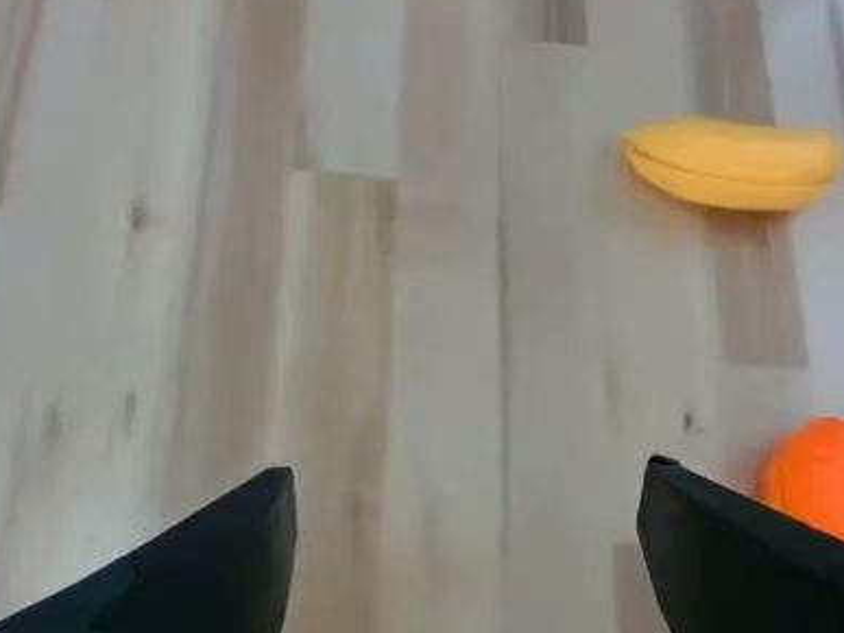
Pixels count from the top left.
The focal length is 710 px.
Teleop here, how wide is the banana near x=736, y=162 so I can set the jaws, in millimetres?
Probably around 35 millimetres.
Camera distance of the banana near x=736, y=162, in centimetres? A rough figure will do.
29 centimetres, roughly.
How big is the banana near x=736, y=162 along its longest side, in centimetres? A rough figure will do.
9 centimetres or so.
